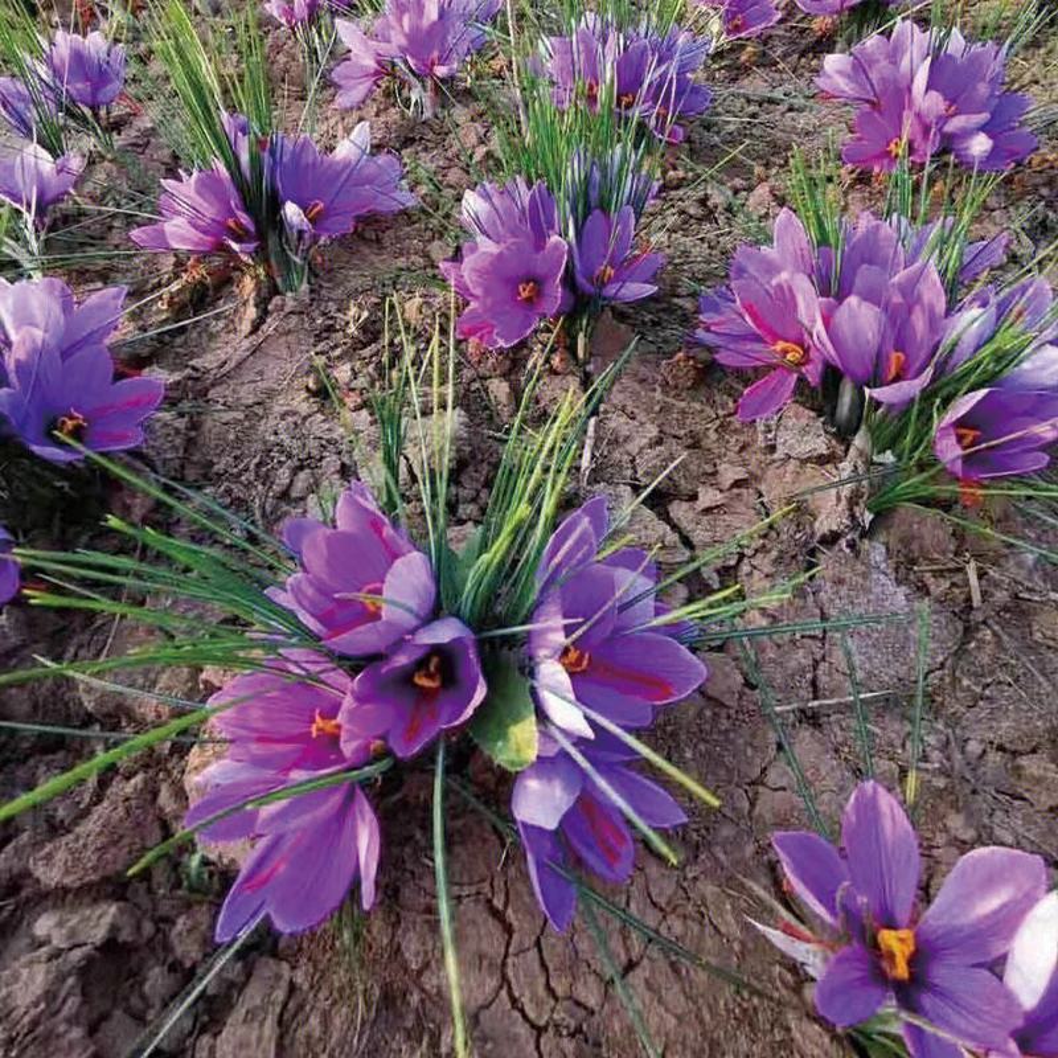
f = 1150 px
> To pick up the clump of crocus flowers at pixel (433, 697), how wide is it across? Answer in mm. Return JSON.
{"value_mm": 145}
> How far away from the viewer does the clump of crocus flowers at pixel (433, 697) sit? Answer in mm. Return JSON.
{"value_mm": 331}
